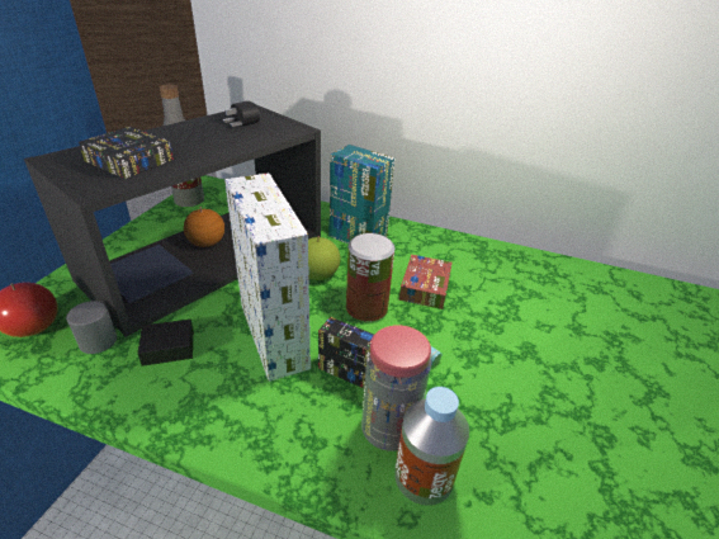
Tell me how far into the scene pixel 406,32 sits, measured from the camera.
81.4 cm.
What is the distance between the box at 126,151 and the charger at 242,114, measured point to point?
20.9 cm.
Tell me the distance from the camera to the charger at 242,114.
73.7 cm.
How far off is the box at 126,151 from whoever took this picture?
58.9 cm.
Pixel 652,471 and pixel 20,287: how much farther off is the second one?
9.7 cm.
Taking pixel 358,299 as the reference, how far behind it is pixel 193,216 in depth?
11.0 cm.
i need the depth for pixel 364,188
78.2 cm.
What is the distance between the camera and pixel 285,318?
55.3 cm.
